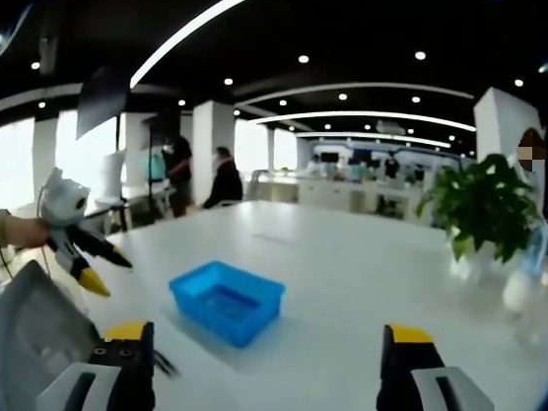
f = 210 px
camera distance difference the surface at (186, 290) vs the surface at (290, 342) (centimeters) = 8
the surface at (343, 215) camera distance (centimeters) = 105
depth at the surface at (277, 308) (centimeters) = 31
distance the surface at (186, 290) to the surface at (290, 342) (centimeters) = 21
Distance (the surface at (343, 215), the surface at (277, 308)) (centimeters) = 83
